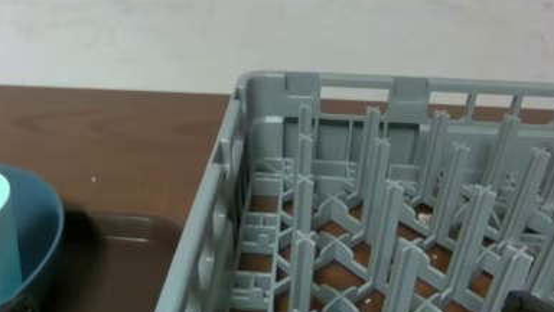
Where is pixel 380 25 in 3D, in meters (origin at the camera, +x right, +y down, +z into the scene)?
(0.122, -0.154, 0.560)

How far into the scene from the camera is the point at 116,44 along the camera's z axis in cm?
59.1

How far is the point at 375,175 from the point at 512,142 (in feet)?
0.439

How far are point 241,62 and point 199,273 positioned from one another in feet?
1.311

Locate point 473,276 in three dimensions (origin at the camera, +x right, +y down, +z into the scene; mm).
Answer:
(138, 85, 331)

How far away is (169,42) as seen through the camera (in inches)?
23.05

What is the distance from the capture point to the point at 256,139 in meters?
0.418

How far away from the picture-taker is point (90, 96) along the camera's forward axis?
601mm

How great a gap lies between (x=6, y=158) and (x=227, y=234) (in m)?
0.301

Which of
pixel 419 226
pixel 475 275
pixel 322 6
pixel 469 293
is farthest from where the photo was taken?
pixel 322 6

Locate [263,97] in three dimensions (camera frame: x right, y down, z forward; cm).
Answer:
(-1.2, -5.0, 40.3)

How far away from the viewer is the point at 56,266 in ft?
0.985

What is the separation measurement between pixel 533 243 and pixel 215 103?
384mm

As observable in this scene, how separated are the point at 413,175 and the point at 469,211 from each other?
116mm

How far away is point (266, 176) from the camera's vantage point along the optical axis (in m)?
0.423

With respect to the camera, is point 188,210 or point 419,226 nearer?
point 419,226

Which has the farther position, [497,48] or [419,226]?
[497,48]

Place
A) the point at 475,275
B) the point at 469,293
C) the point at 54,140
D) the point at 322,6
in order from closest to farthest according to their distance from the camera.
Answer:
the point at 469,293, the point at 475,275, the point at 54,140, the point at 322,6

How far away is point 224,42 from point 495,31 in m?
0.321

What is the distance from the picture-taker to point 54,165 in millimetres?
455

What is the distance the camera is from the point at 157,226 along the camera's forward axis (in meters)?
0.368

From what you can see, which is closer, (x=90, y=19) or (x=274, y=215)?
(x=274, y=215)

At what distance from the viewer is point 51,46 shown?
59.7 cm
